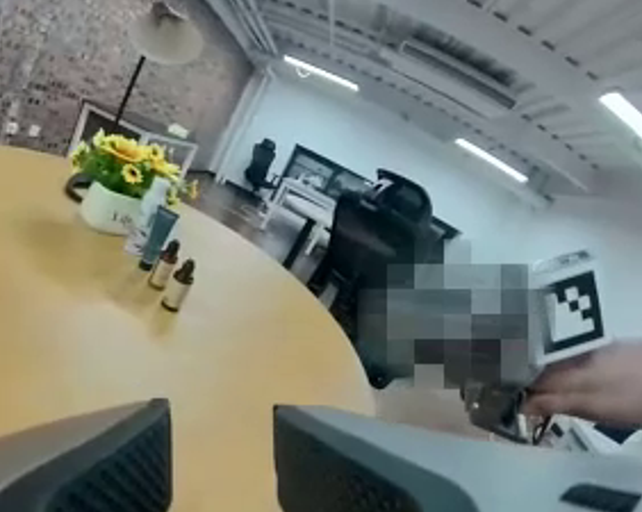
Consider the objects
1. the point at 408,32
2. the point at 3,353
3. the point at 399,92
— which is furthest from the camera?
the point at 399,92

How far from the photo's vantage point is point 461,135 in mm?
5538

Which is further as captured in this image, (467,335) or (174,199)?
(174,199)

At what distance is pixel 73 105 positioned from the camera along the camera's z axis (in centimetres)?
235.0

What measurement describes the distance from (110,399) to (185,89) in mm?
4881

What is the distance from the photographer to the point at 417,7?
2721 mm

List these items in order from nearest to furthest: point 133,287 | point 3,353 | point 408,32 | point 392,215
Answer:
1. point 3,353
2. point 133,287
3. point 392,215
4. point 408,32

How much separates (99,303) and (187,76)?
4.67 m

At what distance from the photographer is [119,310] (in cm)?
38.5

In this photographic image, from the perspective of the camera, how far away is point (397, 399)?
2.58 metres

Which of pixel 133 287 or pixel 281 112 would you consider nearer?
pixel 133 287

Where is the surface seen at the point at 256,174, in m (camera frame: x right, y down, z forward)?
(-1.016, -1.339, 5.419)

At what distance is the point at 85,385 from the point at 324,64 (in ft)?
19.40

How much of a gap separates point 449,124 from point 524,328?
6.01 meters

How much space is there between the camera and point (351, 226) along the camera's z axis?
146.6 centimetres

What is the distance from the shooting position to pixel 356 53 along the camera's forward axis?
453.1 cm

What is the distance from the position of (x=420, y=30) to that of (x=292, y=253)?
3010mm

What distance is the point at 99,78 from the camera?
248.3cm

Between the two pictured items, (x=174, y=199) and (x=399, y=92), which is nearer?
(x=174, y=199)

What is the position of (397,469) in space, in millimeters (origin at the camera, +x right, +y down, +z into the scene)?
(20, 50, 78)

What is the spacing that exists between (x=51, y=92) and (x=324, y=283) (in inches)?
103.74

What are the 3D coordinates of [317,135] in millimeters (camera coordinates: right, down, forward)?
(-1, -1976, 5536)

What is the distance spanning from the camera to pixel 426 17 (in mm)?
2739
